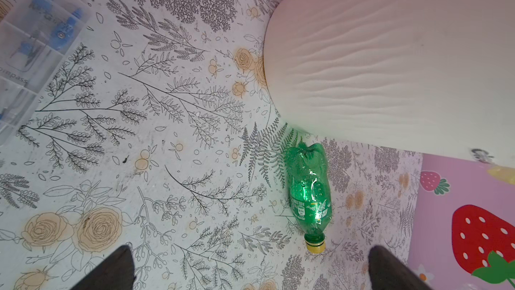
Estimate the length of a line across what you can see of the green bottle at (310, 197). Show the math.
True size: about 6.0 cm
Opposite edges: (290, 200), (330, 195)
Apparent size = sqrt((330 - 290)^2 + (200 - 195)^2) = 40 px
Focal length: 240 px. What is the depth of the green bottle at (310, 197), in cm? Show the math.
Distance from the camera = focal length * true size / apparent size = 240 * 6.0 / 40 = 36.0 cm
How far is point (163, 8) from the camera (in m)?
0.262
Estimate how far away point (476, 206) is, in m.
0.719
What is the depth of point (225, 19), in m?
0.311
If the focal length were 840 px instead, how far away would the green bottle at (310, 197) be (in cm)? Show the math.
Distance from the camera = focal length * true size / apparent size = 840 * 6.0 / 40 = 126.0 cm
